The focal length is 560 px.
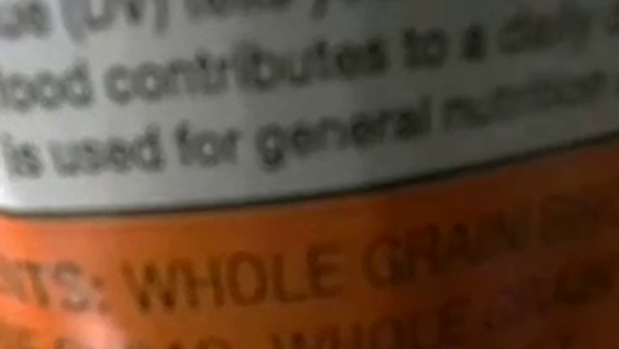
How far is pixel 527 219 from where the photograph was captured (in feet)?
0.12

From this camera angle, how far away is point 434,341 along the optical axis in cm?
3.8

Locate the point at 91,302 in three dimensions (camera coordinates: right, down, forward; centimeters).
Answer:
(-1.4, 0.8, 3.5)

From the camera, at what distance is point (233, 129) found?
0.111ft

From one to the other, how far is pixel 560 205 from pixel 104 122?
0.03 meters

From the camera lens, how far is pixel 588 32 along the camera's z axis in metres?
0.04

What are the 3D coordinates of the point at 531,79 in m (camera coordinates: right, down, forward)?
(0.014, -0.006, 0.037)

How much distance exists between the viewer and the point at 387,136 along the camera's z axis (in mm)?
35

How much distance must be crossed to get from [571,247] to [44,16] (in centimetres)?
3.7

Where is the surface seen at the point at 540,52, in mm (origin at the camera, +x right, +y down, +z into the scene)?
(14, -7, 36)

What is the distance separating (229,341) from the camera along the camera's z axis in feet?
0.12

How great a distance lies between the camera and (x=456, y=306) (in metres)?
0.04

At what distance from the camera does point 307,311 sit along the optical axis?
0.04m

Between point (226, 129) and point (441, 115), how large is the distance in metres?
0.01

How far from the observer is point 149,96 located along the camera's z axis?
3.3 centimetres

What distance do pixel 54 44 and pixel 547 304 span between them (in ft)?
0.12
